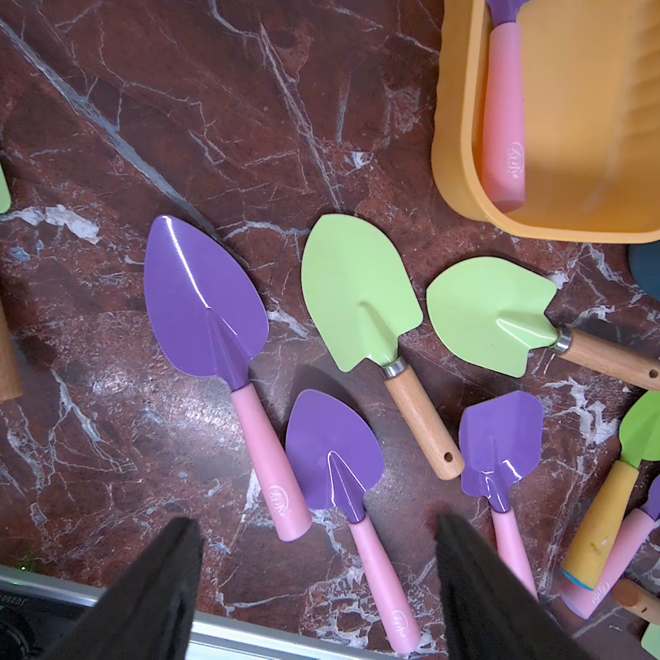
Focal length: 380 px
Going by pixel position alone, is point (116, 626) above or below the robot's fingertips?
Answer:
below
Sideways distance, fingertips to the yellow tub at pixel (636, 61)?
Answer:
right 21.5 cm
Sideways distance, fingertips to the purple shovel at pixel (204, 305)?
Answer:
left 7.2 cm
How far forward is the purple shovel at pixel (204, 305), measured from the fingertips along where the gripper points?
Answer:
16.0 cm
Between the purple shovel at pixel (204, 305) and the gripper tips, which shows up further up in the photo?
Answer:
the purple shovel at pixel (204, 305)
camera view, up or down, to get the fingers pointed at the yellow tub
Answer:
up
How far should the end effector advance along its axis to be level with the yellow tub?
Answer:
23.5 cm
